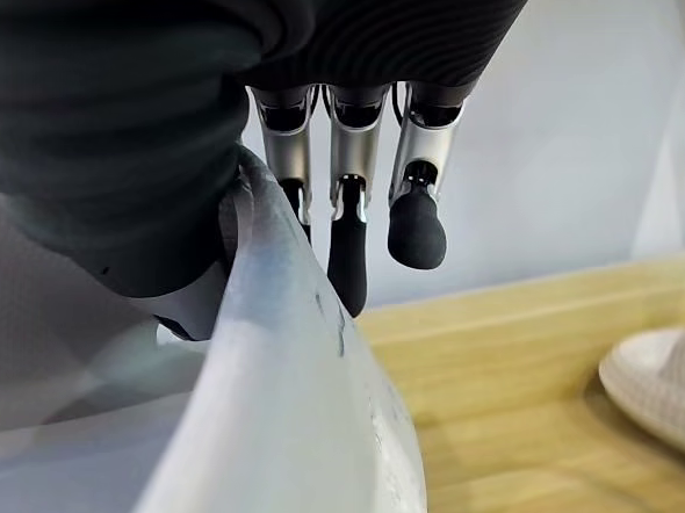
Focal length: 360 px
the spot at pixel (59, 238) camera depth ... 2.5 inches
distance from camera to the spot at pixel (35, 216) ... 2.3 inches
foreground pick, the spot at pixel (27, 254) vs the spot at pixel (40, 339) ... the spot at pixel (27, 254)
closer to camera (the spot at pixel (14, 243) vs the spot at pixel (425, 22)) ... the spot at pixel (425, 22)
camera range to the spot at pixel (410, 11) ... 2.5 inches
